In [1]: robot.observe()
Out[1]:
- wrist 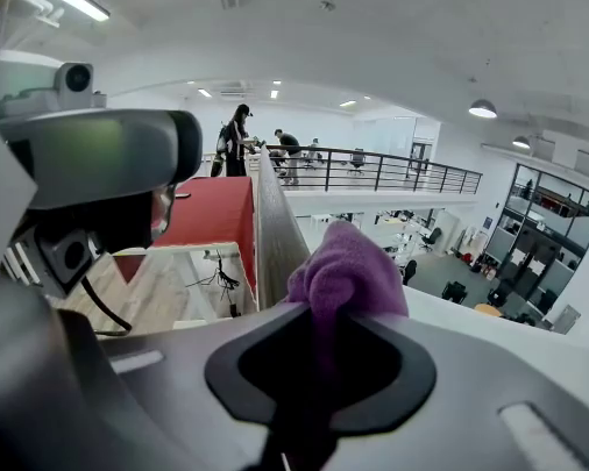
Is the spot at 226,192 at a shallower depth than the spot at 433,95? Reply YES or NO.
YES.
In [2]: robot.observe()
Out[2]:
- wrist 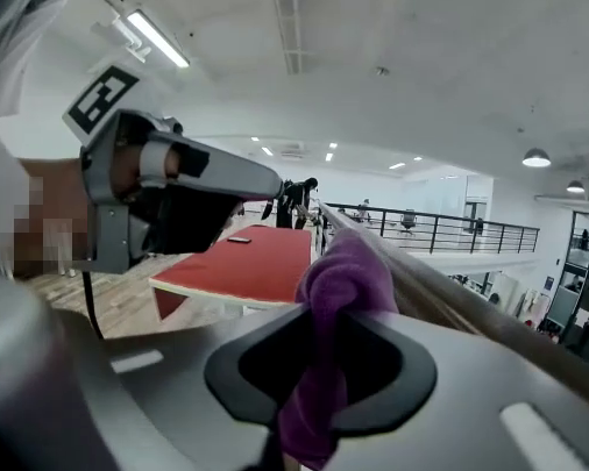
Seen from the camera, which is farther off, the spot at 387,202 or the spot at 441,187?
The spot at 387,202.
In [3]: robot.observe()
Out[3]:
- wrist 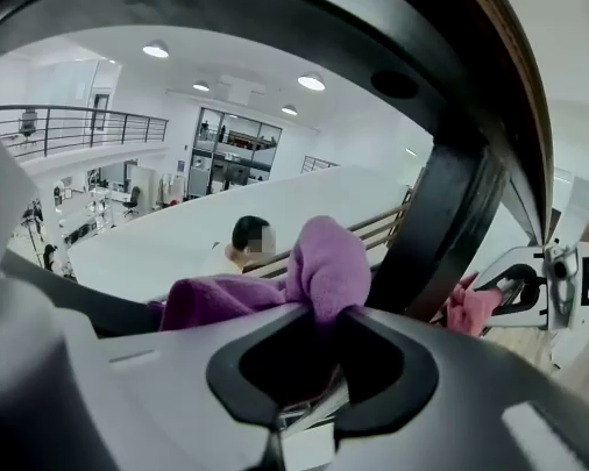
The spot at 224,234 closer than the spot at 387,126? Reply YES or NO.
YES.
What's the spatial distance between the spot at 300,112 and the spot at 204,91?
12.0 ft.
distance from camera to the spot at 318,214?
5.5 ft.
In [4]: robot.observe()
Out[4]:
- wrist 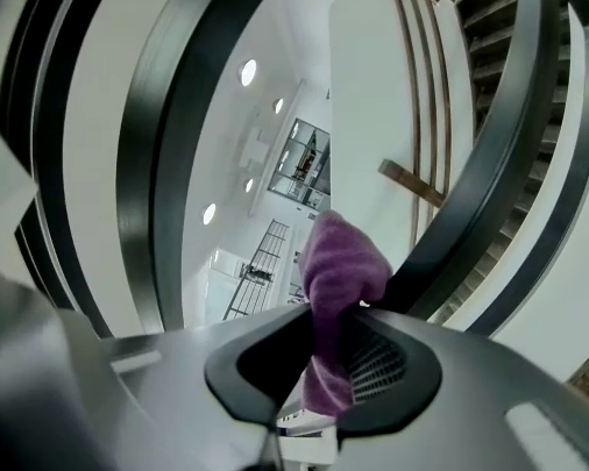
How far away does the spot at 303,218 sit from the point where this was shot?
26.5 ft.
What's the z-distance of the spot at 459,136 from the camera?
3.3 ft.
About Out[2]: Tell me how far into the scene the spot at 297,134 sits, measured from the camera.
9.1 ft.
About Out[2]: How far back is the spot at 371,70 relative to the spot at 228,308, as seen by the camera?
4.3 ft.
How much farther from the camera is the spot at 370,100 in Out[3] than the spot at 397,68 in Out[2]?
3.1 ft.
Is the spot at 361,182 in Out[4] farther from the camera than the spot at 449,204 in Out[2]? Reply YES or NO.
NO.
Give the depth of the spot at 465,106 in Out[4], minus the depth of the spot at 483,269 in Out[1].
-11.4 ft.
